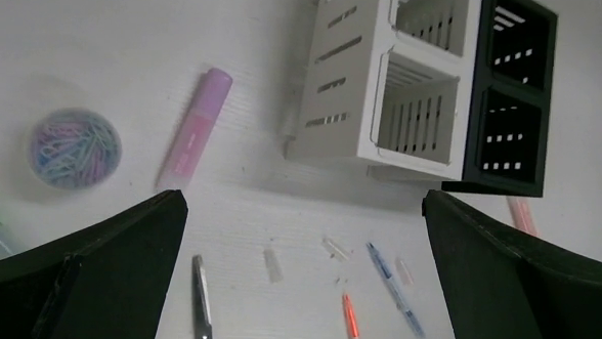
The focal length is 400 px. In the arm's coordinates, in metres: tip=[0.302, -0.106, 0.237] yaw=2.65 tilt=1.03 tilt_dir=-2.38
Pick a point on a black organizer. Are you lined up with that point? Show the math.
Black organizer: at (512, 86)
Where the gripper would land if lowered vertically: (192, 188)
Offset right in the picture ≈ 0.259 m
Offset up in the picture ≈ 0.090 m
Picture right, in the arm's axes = (cos(yaw), sin(yaw)) = (cos(2.65), sin(2.65)) = (-0.882, 0.472)
Picture up, in the arm's axes = (-sin(yaw), cos(yaw)) = (-0.472, -0.882)
Move = offset right * picture right + offset up * picture up = 0.259 * (-0.882, 0.472) + 0.090 * (-0.472, -0.882) = (-0.271, 0.043) m
New position = tip + move = (0.302, -0.106) + (-0.271, 0.043) = (0.031, -0.063) m
Length of the move = sqrt((-0.271)^2 + 0.043^2) = 0.274 m
Lined up (within 0.02 m)? 0.274 >= 0.02, so no
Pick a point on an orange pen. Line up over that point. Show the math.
Orange pen: at (350, 318)
Where the gripper would land if lowered vertically: (192, 188)
Offset right in the picture ≈ 0.163 m
Offset up in the picture ≈ -0.139 m
Picture right, in the arm's axes = (cos(yaw), sin(yaw)) = (cos(2.65), sin(2.65)) = (-0.882, 0.472)
Picture up, in the arm's axes = (-sin(yaw), cos(yaw)) = (-0.472, -0.882)
Move = offset right * picture right + offset up * picture up = 0.163 * (-0.882, 0.472) + (-0.139) * (-0.472, -0.882) = (-0.078, 0.200) m
New position = tip + move = (0.302, -0.106) + (-0.078, 0.200) = (0.224, 0.094) m
Length of the move = sqrt((-0.078)^2 + 0.200^2) = 0.215 m
Lined up before moving (within 0.02 m)? 0.215 >= 0.02, so no
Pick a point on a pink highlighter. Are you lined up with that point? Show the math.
Pink highlighter: at (200, 120)
Where the gripper would land if lowered vertically: (192, 188)
Offset right in the picture ≈ 0.004 m
Offset up in the picture ≈ 0.059 m
Picture right, in the arm's axes = (cos(yaw), sin(yaw)) = (cos(2.65), sin(2.65)) = (-0.882, 0.472)
Picture up, in the arm's axes = (-sin(yaw), cos(yaw)) = (-0.472, -0.882)
Move = offset right * picture right + offset up * picture up = 0.004 * (-0.882, 0.472) + 0.059 * (-0.472, -0.882) = (-0.031, -0.050) m
New position = tip + move = (0.302, -0.106) + (-0.031, -0.050) = (0.271, -0.156) m
Length of the move = sqrt((-0.031)^2 + (-0.050)^2) = 0.059 m
Lined up (within 0.02 m)? 0.059 >= 0.02, so no
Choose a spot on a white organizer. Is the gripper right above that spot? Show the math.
White organizer: at (423, 7)
Where the gripper would land if lowered vertically: (192, 188)
Offset right in the picture ≈ 0.204 m
Offset up in the picture ≈ 0.175 m
Picture right, in the arm's axes = (cos(yaw), sin(yaw)) = (cos(2.65), sin(2.65)) = (-0.882, 0.472)
Picture up, in the arm's axes = (-sin(yaw), cos(yaw)) = (-0.472, -0.882)
Move = offset right * picture right + offset up * picture up = 0.204 * (-0.882, 0.472) + 0.175 * (-0.472, -0.882) = (-0.263, -0.058) m
New position = tip + move = (0.302, -0.106) + (-0.263, -0.058) = (0.039, -0.164) m
Length of the move = sqrt((-0.263)^2 + (-0.058)^2) = 0.269 m
Lined up (within 0.02 m)? 0.269 >= 0.02, so no
